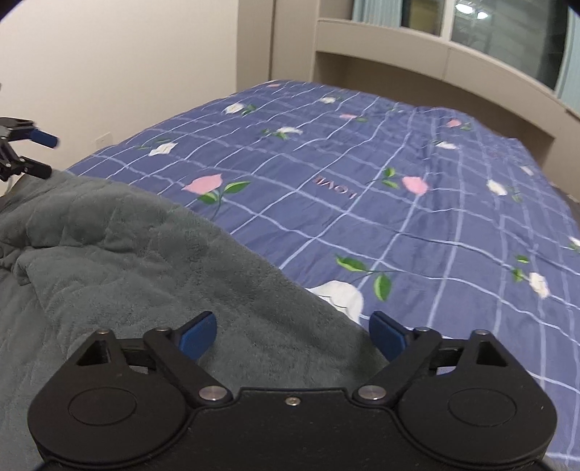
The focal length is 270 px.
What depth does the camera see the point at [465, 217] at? 301 millimetres
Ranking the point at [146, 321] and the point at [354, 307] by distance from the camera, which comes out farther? the point at [354, 307]
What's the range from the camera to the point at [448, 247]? 258 millimetres
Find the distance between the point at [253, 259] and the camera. 189 millimetres
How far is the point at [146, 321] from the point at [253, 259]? 88 millimetres
